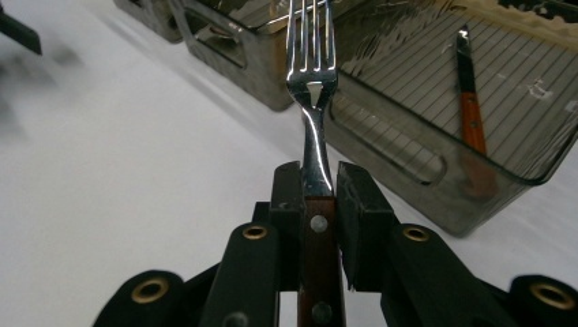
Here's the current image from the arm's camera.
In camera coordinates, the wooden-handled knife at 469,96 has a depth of 24.6 cm.
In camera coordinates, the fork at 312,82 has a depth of 11.7 cm.
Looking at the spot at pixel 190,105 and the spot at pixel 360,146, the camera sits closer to the spot at pixel 360,146.
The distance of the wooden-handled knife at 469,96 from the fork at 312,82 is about 19.3 cm.
